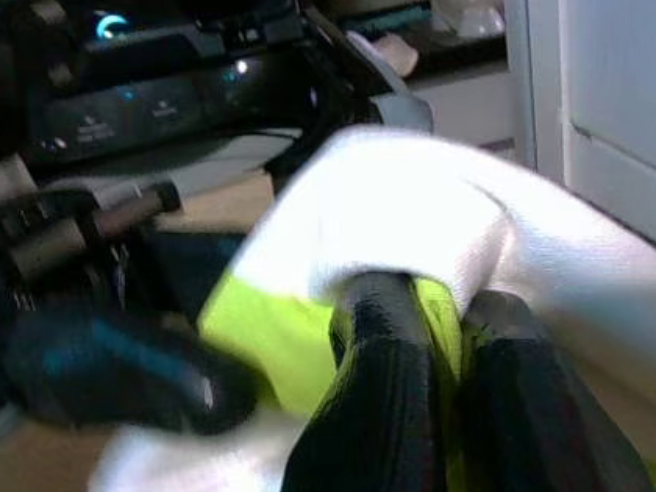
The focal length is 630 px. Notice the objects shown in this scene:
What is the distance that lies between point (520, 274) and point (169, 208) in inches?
5.12

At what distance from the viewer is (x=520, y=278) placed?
0.10m

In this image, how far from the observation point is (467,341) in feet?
0.27

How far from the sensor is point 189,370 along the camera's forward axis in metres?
0.12

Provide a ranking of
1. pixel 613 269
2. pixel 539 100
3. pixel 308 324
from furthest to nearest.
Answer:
pixel 539 100
pixel 308 324
pixel 613 269

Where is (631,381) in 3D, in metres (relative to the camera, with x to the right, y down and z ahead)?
(0.048, 0.022, 0.095)

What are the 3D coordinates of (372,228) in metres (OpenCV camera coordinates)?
(0.007, -0.003, 0.093)

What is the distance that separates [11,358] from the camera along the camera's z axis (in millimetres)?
132

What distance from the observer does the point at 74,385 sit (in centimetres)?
12.6

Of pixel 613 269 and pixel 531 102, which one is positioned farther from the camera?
pixel 531 102

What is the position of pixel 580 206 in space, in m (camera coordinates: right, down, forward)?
(0.039, -0.006, 0.094)

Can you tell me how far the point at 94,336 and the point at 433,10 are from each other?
0.98m

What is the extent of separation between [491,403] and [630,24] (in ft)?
0.84

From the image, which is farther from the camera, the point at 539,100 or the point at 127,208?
the point at 539,100

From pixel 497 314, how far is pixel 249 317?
5.4cm

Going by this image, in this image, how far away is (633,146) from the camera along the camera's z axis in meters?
0.28

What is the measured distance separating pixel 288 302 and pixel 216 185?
1.220ft

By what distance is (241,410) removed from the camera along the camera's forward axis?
0.11 m

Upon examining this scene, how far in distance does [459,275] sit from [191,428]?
5.9 centimetres

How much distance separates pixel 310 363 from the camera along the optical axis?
0.387 feet

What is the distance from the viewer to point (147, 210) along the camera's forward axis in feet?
0.63

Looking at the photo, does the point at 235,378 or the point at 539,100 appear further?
the point at 539,100

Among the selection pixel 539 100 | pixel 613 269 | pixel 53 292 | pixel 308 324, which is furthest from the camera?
pixel 539 100
